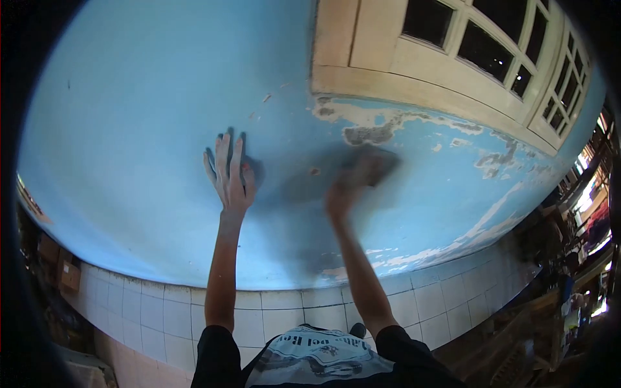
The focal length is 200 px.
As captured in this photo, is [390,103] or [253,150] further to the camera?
[253,150]

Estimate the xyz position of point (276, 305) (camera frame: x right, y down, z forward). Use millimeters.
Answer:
(-323, 778, 1277)

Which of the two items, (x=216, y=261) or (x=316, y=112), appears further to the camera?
(x=216, y=261)

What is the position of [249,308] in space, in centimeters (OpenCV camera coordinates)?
(-52.5, 81.2, 123.4)

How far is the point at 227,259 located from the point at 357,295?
27.2 cm

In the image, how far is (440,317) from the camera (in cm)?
126.1

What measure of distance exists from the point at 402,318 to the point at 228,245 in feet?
4.903

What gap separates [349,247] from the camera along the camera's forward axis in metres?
0.389

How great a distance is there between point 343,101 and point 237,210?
0.267 meters

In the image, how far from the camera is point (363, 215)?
53.7 cm

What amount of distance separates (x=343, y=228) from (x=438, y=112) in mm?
296

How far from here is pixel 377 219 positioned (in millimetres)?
580

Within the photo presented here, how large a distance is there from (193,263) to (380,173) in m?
1.393

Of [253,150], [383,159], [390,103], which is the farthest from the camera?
[383,159]

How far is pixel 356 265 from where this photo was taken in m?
0.381

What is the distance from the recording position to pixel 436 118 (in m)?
0.303

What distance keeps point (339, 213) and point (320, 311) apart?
4.027 ft

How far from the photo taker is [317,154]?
13.98 inches

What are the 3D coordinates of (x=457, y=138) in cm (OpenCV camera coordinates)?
(30.0, -13.2, 34.9)

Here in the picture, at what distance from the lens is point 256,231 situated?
0.564 metres

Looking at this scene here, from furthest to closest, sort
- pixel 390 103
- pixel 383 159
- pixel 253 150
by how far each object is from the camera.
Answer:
1. pixel 383 159
2. pixel 253 150
3. pixel 390 103

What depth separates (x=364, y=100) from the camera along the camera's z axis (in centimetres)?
27.5
